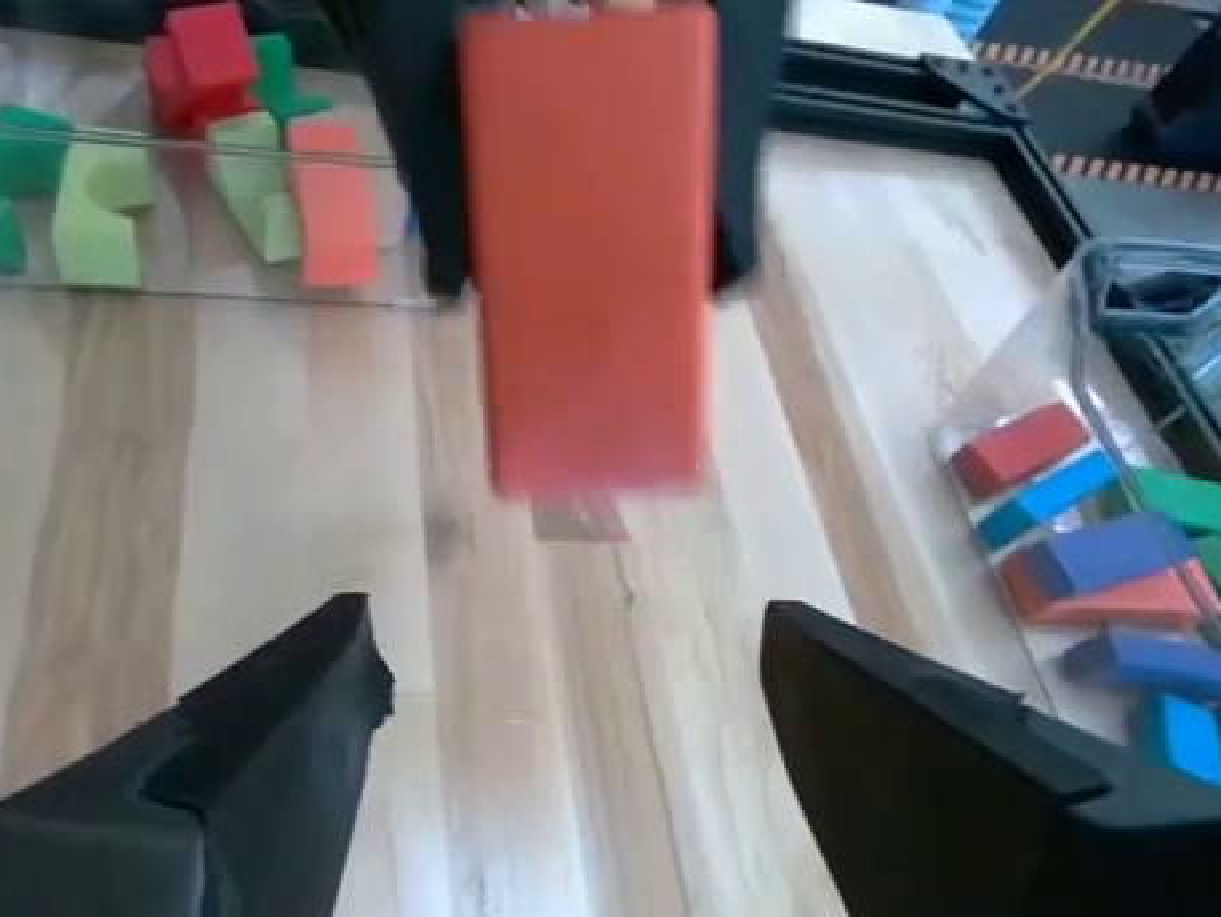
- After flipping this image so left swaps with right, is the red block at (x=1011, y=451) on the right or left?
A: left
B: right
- A
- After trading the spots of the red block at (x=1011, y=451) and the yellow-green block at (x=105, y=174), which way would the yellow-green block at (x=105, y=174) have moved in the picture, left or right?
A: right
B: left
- A
